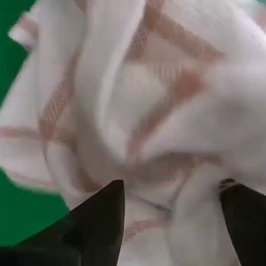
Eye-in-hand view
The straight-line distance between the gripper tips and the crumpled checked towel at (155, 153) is 2 centimeters.
